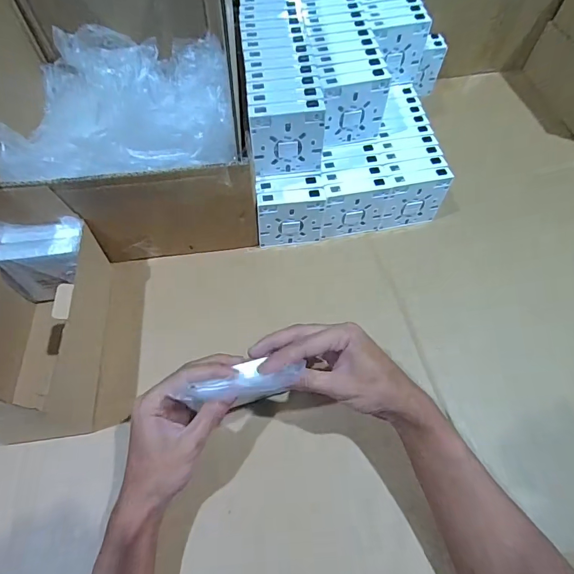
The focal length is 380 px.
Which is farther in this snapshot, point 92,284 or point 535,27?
point 535,27

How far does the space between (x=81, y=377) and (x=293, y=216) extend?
0.31 metres

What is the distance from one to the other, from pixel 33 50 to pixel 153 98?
16.9 centimetres

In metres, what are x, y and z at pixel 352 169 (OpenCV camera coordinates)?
(0.085, -0.152, 0.492)

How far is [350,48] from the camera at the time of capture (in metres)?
0.47

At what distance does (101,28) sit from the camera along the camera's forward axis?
1.710 feet

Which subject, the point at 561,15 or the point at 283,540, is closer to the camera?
the point at 283,540

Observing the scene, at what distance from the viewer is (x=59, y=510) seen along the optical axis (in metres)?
0.38

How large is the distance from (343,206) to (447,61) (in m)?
0.44

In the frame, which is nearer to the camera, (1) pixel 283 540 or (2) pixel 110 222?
(1) pixel 283 540

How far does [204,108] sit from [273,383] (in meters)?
0.40

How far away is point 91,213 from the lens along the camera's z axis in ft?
1.41

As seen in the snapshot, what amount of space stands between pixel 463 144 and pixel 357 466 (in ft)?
1.84

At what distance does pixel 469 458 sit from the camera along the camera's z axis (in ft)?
1.06

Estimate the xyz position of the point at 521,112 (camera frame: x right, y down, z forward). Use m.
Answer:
(0.411, -0.306, 0.661)

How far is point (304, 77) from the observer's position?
0.44 metres

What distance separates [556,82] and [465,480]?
2.392ft

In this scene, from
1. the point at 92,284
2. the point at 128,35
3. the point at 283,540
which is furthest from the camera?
the point at 128,35

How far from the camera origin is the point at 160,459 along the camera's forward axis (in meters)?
0.31

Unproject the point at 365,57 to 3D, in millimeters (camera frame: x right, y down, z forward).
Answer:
(95, -279, 460)

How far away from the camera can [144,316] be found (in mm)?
472

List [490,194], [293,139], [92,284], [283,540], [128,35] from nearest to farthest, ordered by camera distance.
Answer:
1. [283,540]
2. [293,139]
3. [92,284]
4. [128,35]
5. [490,194]

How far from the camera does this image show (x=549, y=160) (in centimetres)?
59.3
